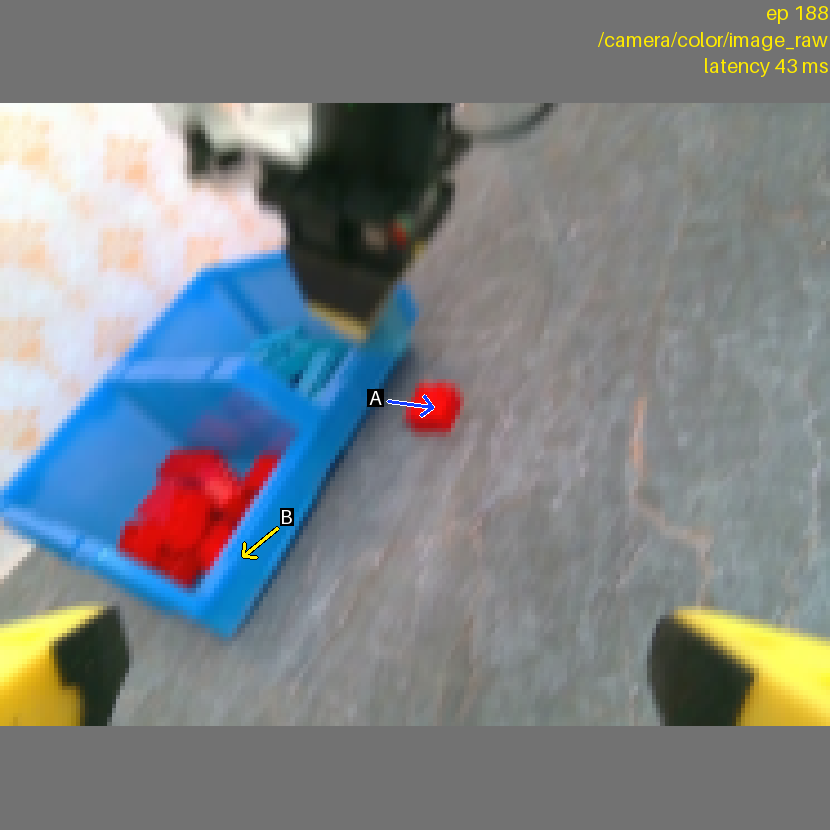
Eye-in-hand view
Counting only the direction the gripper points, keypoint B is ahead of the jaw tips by 20.9 centimeters.
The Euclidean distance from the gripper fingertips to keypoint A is 31.4 centimeters.
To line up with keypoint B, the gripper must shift left.
